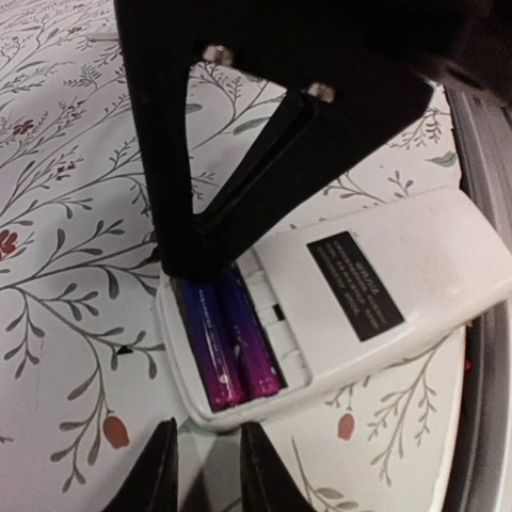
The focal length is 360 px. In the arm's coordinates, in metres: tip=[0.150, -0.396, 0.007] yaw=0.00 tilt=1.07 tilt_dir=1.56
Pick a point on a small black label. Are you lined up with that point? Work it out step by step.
Small black label: pixel (368, 306)
Going straight down, the gripper lands at: (209, 435)
Offset right in the picture ≈ 0.048 m
Offset up in the picture ≈ 0.034 m
Picture right, in the arm's axes = (cos(yaw), sin(yaw)) = (cos(0.00), sin(0.00)) = (1.000, 0.000)
Picture up, in the arm's axes = (-sin(yaw), cos(yaw)) = (0.000, 1.000)
Move = offset right × picture right + offset up × picture up = 0.048 × (1.000, 0.000) + 0.034 × (0.000, 1.000) = (0.048, 0.034) m
New position = tip + move = (0.150, -0.396) + (0.048, 0.034) = (0.198, -0.362) m
Length of the move = √(0.048² + 0.034²) = 0.059 m
Lined up (within 0.02 m)? 0.059 ≥ 0.02, so no
